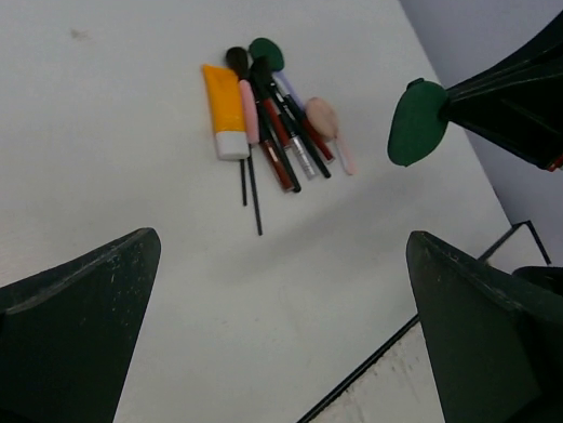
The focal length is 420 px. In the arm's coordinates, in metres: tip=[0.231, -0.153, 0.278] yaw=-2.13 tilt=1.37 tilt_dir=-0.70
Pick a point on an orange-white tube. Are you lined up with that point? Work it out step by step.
Orange-white tube: at (223, 111)
Spot straight below the gripper: (106, 322)
Gap right in the image ≈ 0.074 m
Gap up in the image ≈ 0.227 m
Image right, in the arm's axes = (cos(yaw), sin(yaw)) = (cos(-2.13), sin(-2.13)) = (-0.531, -0.848)
Image up, in the arm's axes = (-sin(yaw), cos(yaw)) = (0.848, -0.531)
Move = gap right × image right + gap up × image up = 0.074 × (-0.531, -0.848) + 0.227 × (0.848, -0.531) = (0.153, -0.183) m
Goal = tip + move = (0.231, -0.153) + (0.153, -0.183) = (0.384, -0.336) m
Distance to move = √(0.153² + (-0.183)²) = 0.239 m
Lined up (within 0.02 m)? 0.239 ≥ 0.02, so no
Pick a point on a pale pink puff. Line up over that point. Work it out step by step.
Pale pink puff: at (322, 118)
Spot straight below the gripper: (106, 322)
Gap right in the image ≈ 0.210 m
Gap up in the image ≈ 0.270 m
Image right, in the arm's axes = (cos(yaw), sin(yaw)) = (cos(-2.13), sin(-2.13)) = (-0.531, -0.848)
Image up, in the arm's axes = (-sin(yaw), cos(yaw)) = (0.848, -0.531)
Move = gap right × image right + gap up × image up = 0.210 × (-0.531, -0.848) + 0.270 × (0.848, -0.531) = (0.117, -0.321) m
Goal = tip + move = (0.231, -0.153) + (0.117, -0.321) = (0.348, -0.474) m
Distance to move = √(0.117² + (-0.321)²) = 0.342 m
Already lined up (within 0.02 m)? 0.342 ≥ 0.02, so no
